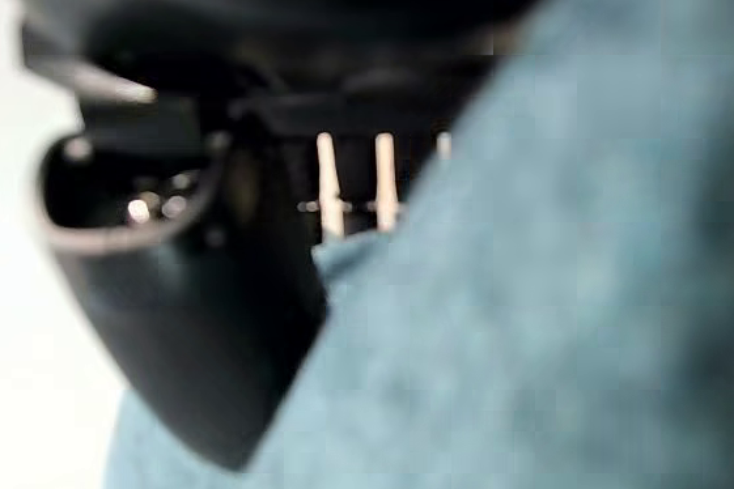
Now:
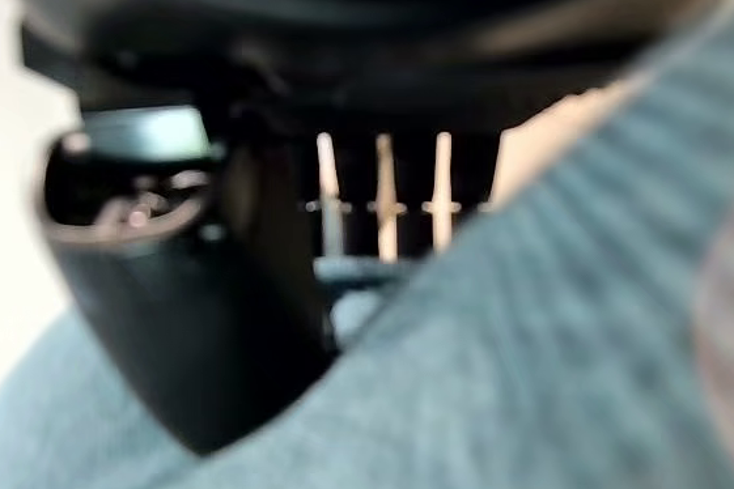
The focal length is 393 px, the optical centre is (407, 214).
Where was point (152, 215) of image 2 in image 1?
on the gripper
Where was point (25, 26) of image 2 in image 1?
on the gripper
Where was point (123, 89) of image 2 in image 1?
on the gripper
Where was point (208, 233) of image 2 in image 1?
on the gripper
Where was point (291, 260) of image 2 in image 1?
on the gripper
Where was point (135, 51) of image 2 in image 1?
on the gripper
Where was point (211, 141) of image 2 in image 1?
moved
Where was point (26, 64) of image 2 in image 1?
on the gripper
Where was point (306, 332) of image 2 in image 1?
on the gripper
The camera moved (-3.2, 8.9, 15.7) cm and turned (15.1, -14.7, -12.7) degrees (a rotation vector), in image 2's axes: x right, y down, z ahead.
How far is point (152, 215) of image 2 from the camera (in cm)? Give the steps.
In image 1: it moves with the camera, so can't triangulate
Depth by eye ≈ 7.0 cm
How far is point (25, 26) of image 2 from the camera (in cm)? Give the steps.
In image 1: it moves with the camera, so can't triangulate
Depth by eye ≈ 5.7 cm
